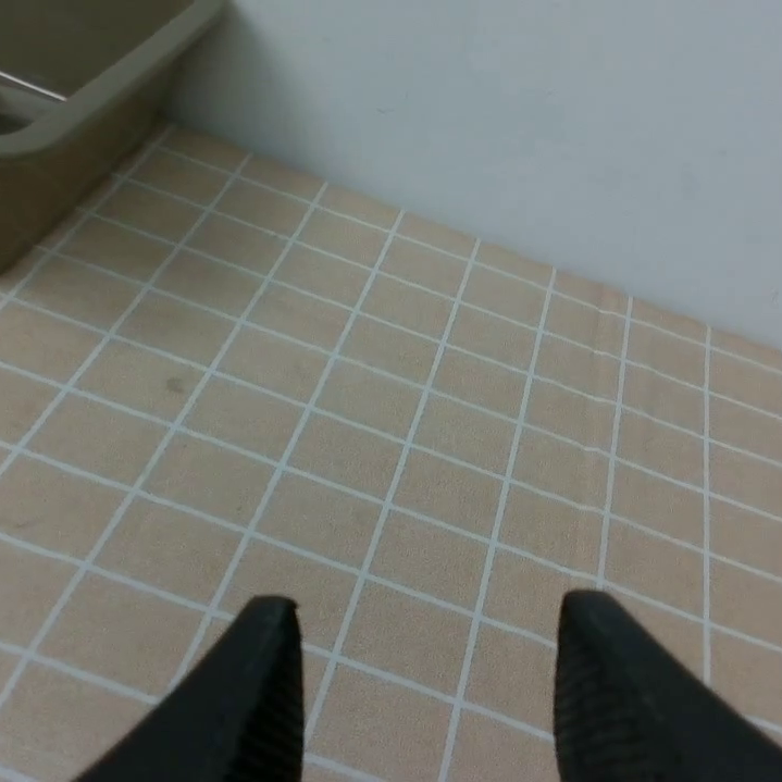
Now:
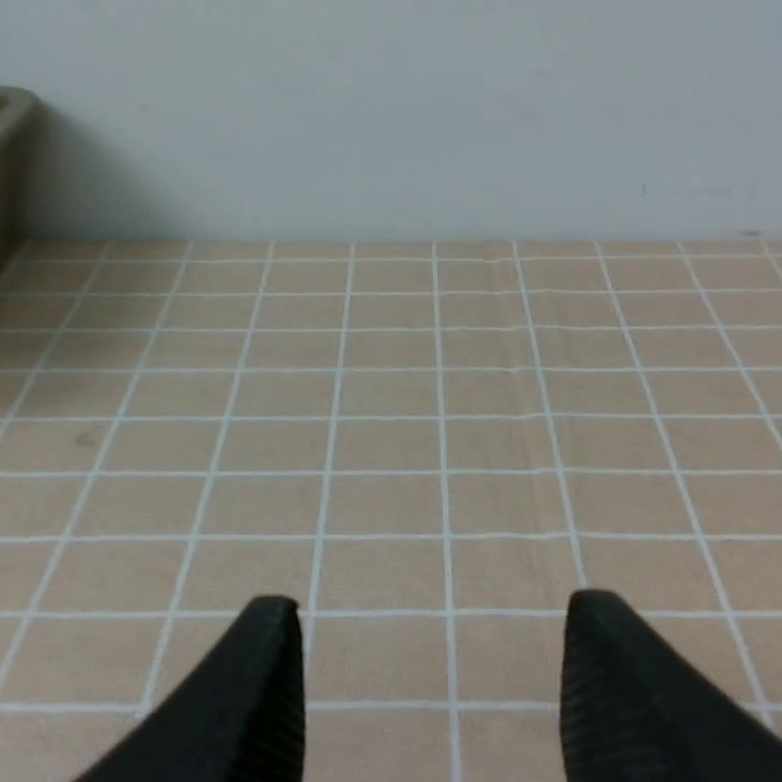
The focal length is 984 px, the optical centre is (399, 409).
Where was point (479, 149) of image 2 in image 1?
[634, 200]
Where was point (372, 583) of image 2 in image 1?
[397, 643]
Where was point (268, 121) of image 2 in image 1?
[443, 99]
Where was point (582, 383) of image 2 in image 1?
[647, 487]
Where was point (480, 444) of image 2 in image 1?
[534, 523]
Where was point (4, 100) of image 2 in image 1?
out of view
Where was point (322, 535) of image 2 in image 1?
[365, 573]
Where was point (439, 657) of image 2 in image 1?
[436, 746]
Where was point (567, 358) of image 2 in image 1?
[642, 453]
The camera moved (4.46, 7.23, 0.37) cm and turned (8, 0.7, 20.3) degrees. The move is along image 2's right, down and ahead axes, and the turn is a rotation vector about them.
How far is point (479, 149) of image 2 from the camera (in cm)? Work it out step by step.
Match in image 1: (634, 200)
Lens distortion: small
Corrected for the turn = (634, 200) rotated by (-8, -0.7, -20.3) degrees = (555, 274)
Shift in y = 274 - 149 = 125 px
Pixels from centre = 274 - 409 = -135 px
Depth = (focal length * move down - pixels from centre * move ahead) / shift = (984 * 7.23 - (-135) * 0.37) / 125 = (7114.32 - (-49.95)) / 125 = 7164.27 / 125 = 57.3 cm
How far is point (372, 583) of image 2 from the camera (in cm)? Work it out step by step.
Match in image 1: (397, 643)
Lens distortion: small
Corrected for the turn = (397, 643) rotated by (-8, -0.7, -20.3) degrees = (495, 779)
Shift in y = 779 - 583 = 196 px
Pixels from centre = 779 - 409 = 370 px
Depth = (focal length * move down - pixels from centre * move ahead) / shift = (984 * 7.23 - 370 * 0.37) / 196 = (7114.32 - 136.9) / 196 = 6977.42 / 196 = 35.6 cm
